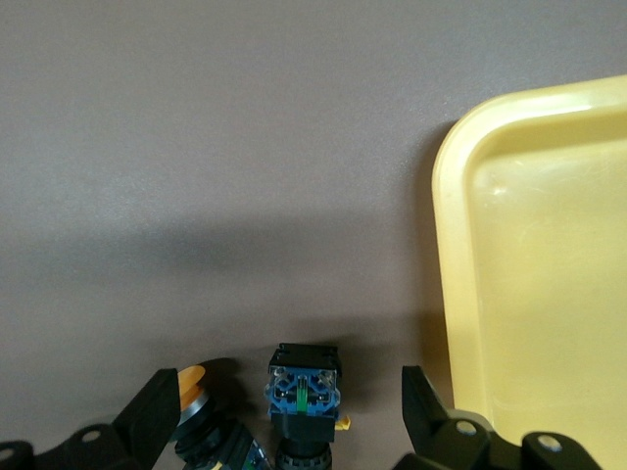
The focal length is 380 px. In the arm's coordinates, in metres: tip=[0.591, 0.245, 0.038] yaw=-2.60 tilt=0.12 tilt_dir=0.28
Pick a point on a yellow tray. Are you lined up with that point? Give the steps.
Yellow tray: at (530, 173)
Where the gripper would land: (300, 348)
Offset right in the image ≈ 0.114 m
Offset up in the image ≈ 0.088 m
Image right, in the arm's axes = (cos(yaw), sin(yaw)) = (cos(-2.60), sin(-2.60)) = (-0.857, -0.516)
Image up, in the arm's axes = (-sin(yaw), cos(yaw)) = (0.516, -0.857)
Move = offset right × image right + offset up × image up = 0.114 × (-0.857, -0.516) + 0.088 × (0.516, -0.857) = (-0.052, -0.134) m
Goal = tip + move = (0.591, 0.245) + (-0.052, -0.134) = (0.539, 0.111) m
Distance to move = √((-0.052)² + (-0.134)²) = 0.144 m
Lined up (within 0.02 m)? 0.144 ≥ 0.02, so no
